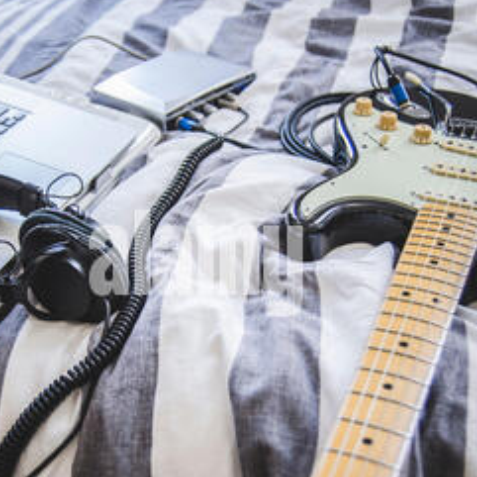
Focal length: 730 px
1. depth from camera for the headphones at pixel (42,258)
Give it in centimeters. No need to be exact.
57
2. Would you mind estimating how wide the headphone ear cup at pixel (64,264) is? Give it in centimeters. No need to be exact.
9
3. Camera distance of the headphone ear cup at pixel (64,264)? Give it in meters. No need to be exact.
0.57
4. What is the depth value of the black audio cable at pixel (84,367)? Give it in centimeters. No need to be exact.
57
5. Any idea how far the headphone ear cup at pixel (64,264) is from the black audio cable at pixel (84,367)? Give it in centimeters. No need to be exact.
8
